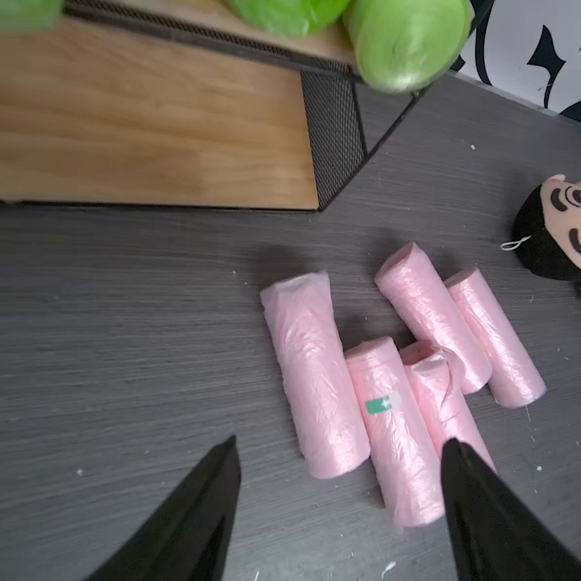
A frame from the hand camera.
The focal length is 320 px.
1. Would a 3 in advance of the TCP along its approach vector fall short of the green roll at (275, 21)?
Yes.
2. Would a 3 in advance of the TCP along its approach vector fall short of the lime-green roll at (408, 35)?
Yes.
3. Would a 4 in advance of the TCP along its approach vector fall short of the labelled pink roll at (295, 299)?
Yes.
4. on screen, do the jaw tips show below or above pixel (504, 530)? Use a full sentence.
In the photo, the jaw tips are above pixel (504, 530).
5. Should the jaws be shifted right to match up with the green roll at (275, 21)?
No.
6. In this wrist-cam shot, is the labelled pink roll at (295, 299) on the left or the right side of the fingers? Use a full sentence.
The lateral correction needed for the labelled pink roll at (295, 299) is to the left.
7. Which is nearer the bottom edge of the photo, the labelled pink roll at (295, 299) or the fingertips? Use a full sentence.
The fingertips are closer to the bottom edge than the labelled pink roll at (295, 299).
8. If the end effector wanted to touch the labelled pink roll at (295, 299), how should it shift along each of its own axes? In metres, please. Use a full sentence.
In the end effector's own frame, reaching the labelled pink roll at (295, 299) takes a move of 0.029 m to the left, 0.033 m down and 0.146 m forward.
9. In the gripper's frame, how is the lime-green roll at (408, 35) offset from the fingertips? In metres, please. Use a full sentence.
The fingertips will meet the lime-green roll at (408, 35) after a gripper-frame move of 0.029 m to the right, 0.111 m up and 0.095 m forward.
